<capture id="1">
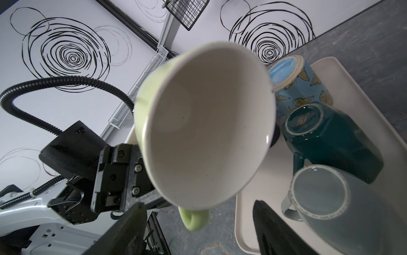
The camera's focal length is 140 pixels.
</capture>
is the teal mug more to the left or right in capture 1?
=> right
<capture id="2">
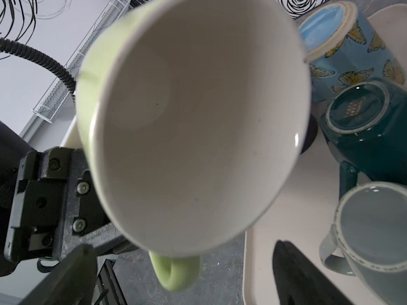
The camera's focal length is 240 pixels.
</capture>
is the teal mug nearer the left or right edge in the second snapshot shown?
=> right
